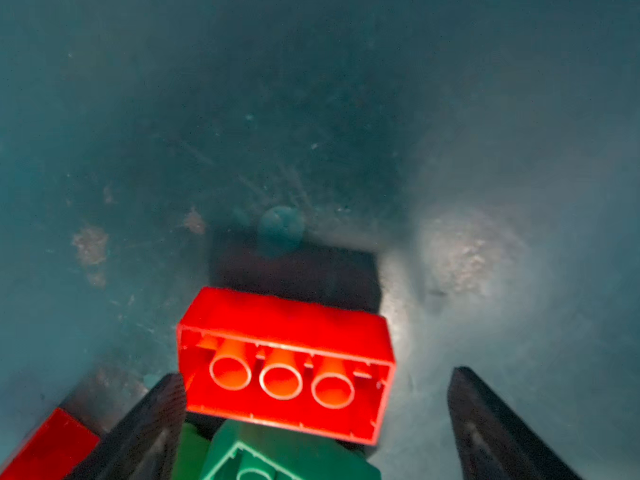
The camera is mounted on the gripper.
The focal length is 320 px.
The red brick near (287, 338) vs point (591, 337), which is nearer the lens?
It looks like the red brick near (287, 338) is nearer.
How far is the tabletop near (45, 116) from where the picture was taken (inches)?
The tabletop near (45, 116) sits about 3.6 inches away.
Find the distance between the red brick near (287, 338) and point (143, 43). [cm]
Roughly 8.7 centimetres in a straight line.
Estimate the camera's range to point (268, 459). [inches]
Its depth is about 4.4 inches.
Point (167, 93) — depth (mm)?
I'd say 87 millimetres.
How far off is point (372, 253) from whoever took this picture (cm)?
It's 10.5 centimetres away.
